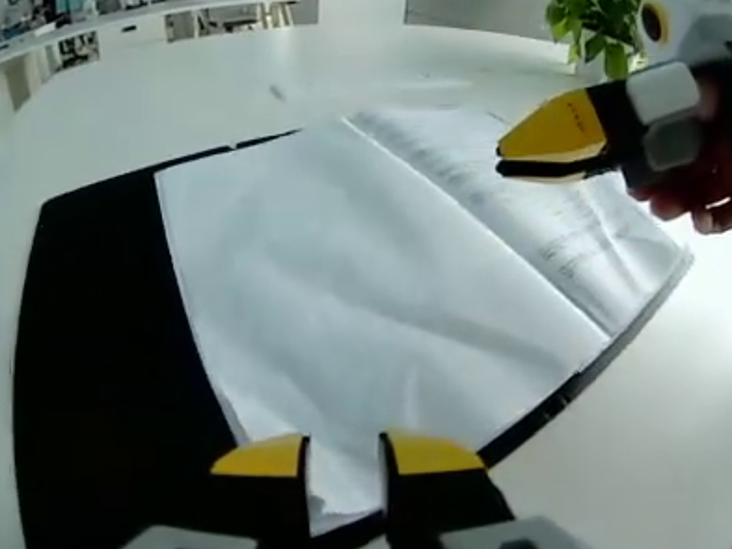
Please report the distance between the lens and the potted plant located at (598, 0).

554 millimetres

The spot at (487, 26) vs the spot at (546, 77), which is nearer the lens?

the spot at (546, 77)

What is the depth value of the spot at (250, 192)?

269 millimetres

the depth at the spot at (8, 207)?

248 millimetres

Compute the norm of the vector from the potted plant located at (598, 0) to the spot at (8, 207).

1011 millimetres

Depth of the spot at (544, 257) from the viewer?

228 millimetres

